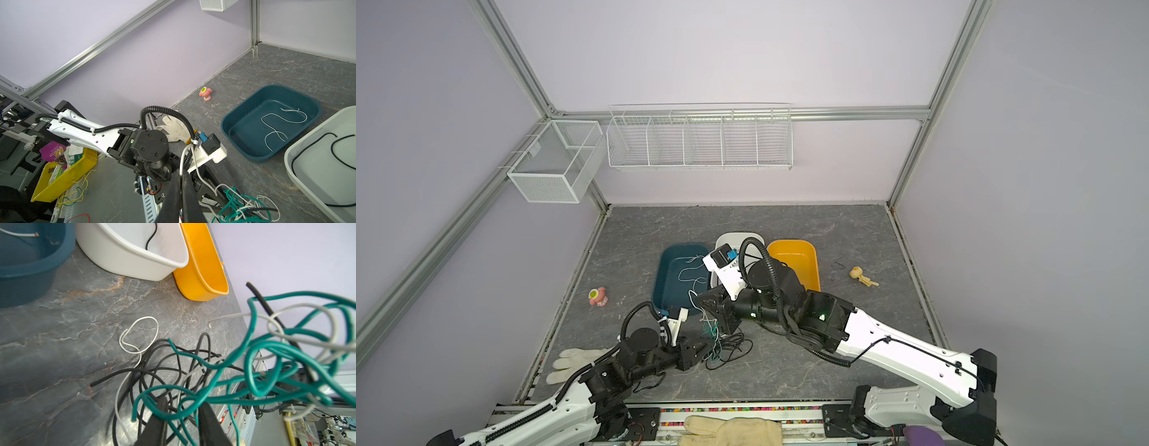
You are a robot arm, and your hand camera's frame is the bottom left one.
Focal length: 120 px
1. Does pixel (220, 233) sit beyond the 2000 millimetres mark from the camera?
No
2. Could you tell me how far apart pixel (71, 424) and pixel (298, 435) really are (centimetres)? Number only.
98
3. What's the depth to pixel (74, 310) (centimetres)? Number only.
14
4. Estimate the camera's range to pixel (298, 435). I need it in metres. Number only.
0.65
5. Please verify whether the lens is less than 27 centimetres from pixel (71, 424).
Yes
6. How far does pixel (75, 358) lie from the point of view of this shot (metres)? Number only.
0.13
